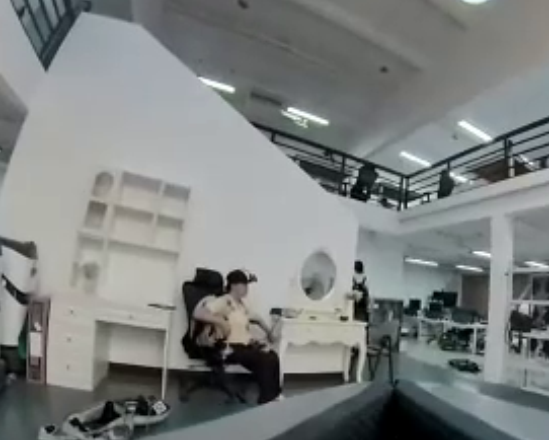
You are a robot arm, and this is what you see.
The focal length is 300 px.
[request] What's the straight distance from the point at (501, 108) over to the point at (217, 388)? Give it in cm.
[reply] About 664.1 centimeters.
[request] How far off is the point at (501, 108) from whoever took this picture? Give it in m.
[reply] Its depth is about 4.843 meters.
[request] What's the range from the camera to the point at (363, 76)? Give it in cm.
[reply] Approximately 621.3 centimeters.
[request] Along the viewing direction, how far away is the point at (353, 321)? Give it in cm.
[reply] Estimated at 307.0 centimeters.
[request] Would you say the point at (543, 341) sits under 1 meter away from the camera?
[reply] no
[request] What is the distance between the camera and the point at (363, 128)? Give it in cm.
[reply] Estimated at 743.7 centimeters.
